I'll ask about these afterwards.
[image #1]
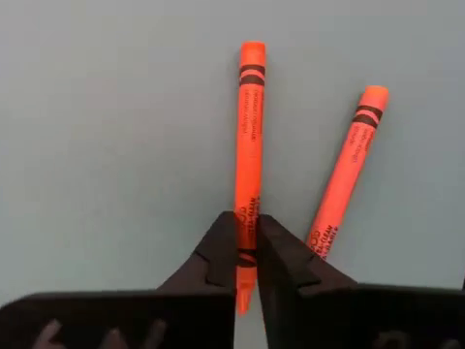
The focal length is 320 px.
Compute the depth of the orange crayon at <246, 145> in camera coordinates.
0.100 metres
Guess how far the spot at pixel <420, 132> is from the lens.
0.119 metres
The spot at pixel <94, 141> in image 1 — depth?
0.103 metres
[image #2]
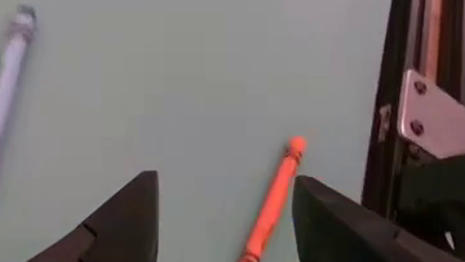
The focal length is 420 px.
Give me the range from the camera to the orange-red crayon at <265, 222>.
0.190 metres
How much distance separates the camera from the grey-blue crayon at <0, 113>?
0.151 metres
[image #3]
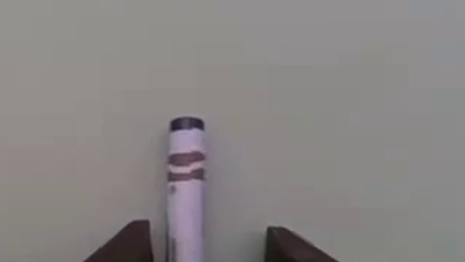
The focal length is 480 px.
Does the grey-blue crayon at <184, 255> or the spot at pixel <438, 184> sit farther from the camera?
The spot at pixel <438, 184>
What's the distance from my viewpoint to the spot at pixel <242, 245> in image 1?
0.098 metres
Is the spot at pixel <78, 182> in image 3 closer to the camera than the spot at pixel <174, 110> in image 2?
Yes
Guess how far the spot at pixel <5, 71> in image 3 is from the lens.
0.105 metres
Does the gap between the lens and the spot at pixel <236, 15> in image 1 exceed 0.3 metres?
No
